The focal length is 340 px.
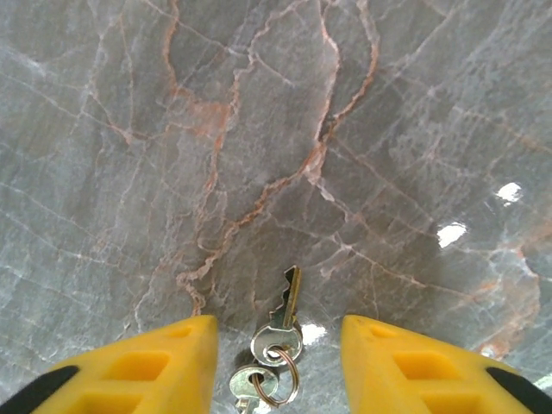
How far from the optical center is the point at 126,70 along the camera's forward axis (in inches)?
3.26

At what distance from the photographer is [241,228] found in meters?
0.088

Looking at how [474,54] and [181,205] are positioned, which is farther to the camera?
[181,205]

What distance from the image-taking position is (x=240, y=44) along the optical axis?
0.252 feet

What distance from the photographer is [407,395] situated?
56 millimetres

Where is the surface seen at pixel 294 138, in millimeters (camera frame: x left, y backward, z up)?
(-4, -80, 16)

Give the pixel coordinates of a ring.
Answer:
[282,377]

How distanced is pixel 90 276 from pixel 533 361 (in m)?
0.123

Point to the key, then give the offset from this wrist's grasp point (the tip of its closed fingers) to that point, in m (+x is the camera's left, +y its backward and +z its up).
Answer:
[287, 312], offset (-0.002, 0.001, 0.006)

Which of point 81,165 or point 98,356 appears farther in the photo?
point 81,165

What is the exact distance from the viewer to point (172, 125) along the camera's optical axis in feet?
0.277

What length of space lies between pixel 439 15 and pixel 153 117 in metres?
0.069

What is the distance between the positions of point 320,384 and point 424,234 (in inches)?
2.07

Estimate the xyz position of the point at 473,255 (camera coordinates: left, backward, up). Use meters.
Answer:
(-0.046, -0.080, -0.012)

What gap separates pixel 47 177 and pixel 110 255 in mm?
28

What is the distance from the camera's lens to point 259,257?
89 millimetres

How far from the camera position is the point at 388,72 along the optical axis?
0.073m

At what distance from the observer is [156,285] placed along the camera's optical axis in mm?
97
